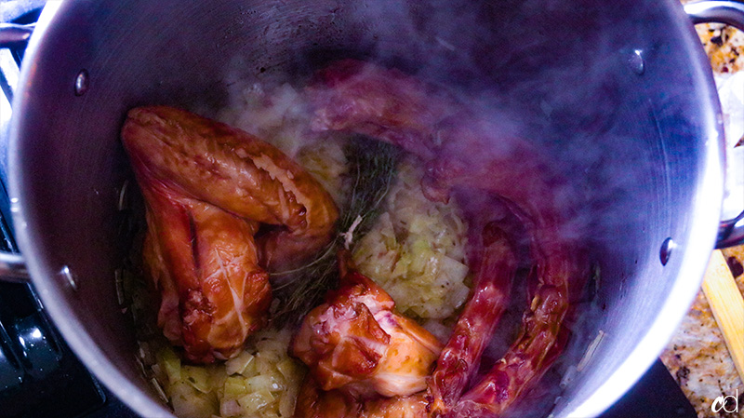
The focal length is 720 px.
What's the camera's distance to the fresh herb sprig seen at (350, 222)?
Answer: 393 mm
What is the longest measurement of the fresh herb sprig seen at (350, 222)?
Answer: 113 mm
